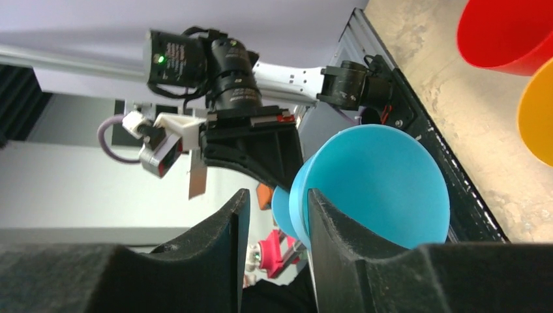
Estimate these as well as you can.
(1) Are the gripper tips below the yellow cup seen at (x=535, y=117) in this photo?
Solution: yes
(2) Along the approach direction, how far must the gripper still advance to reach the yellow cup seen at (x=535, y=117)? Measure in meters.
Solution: 0.07
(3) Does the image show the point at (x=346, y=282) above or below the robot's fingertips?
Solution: below
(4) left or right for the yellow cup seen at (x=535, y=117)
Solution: right
